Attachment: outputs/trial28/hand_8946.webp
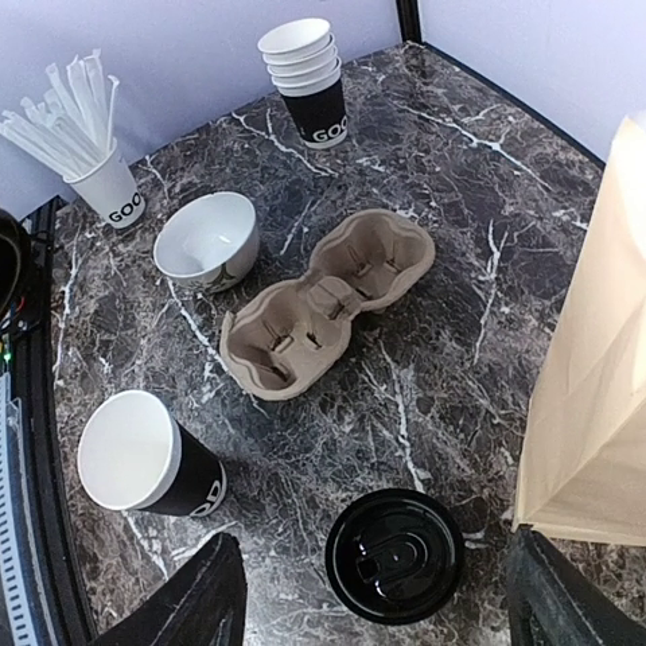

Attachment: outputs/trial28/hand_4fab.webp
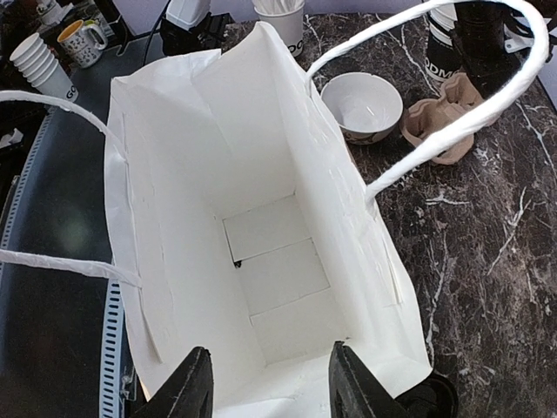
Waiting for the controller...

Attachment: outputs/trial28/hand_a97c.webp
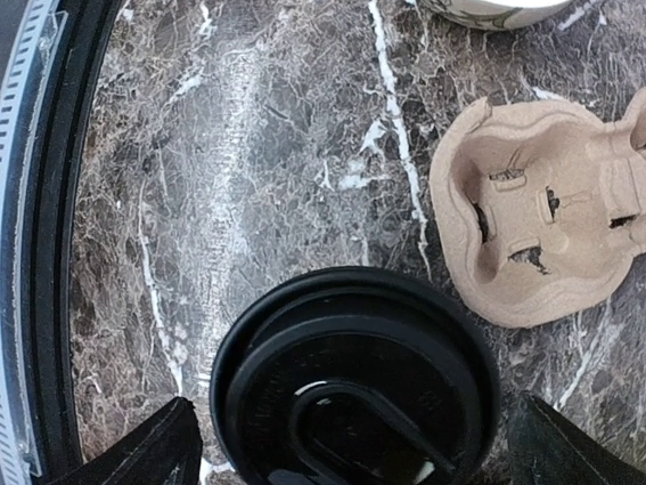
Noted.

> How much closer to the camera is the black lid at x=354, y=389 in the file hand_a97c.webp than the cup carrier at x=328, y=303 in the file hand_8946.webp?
302 millimetres
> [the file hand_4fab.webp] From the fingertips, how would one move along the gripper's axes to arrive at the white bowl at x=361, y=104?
137 millimetres to the right / 49 millimetres up / 389 millimetres forward
